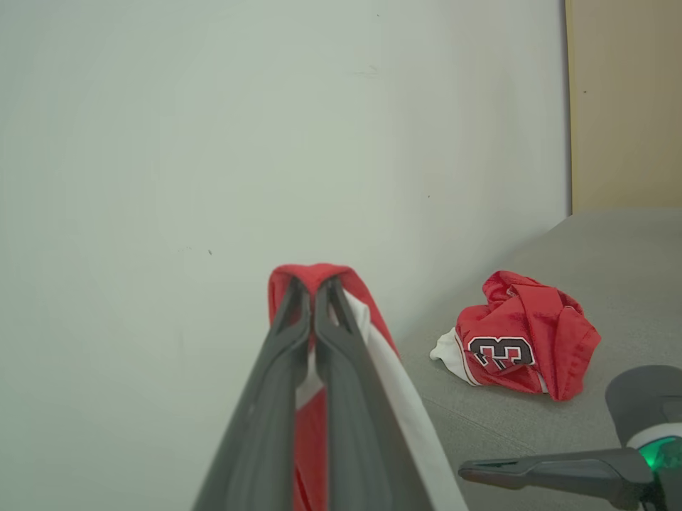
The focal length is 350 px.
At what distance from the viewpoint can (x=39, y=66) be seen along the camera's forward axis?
1.211 ft

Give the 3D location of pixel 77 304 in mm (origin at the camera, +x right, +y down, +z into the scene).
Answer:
(-348, 65, 419)

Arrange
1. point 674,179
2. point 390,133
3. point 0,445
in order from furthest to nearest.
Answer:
point 674,179, point 390,133, point 0,445

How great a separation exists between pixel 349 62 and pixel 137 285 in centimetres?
54.9

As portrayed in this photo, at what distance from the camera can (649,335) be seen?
1.715 ft

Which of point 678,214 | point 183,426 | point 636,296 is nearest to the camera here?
point 183,426

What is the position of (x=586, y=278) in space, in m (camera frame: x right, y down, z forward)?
(0.491, 0.047, 0.716)

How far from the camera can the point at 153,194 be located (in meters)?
0.47

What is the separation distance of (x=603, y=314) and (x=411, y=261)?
0.38 metres

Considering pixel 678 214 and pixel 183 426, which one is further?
pixel 678 214

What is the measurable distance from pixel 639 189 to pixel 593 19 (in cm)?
56.1

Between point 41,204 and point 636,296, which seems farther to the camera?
point 636,296

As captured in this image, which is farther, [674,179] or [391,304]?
[674,179]

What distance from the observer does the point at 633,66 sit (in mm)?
1103

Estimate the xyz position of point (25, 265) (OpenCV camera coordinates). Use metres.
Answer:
(-0.386, 0.011, 0.378)

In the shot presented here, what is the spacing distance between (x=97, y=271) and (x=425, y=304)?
73.1 cm

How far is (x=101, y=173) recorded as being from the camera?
42.5cm

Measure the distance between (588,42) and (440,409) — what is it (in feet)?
4.20

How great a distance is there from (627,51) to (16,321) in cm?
162.6

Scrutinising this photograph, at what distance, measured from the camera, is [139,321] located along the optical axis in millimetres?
470

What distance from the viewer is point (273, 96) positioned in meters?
0.58

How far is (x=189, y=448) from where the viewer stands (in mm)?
528

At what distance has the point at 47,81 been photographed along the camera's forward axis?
1.231 feet
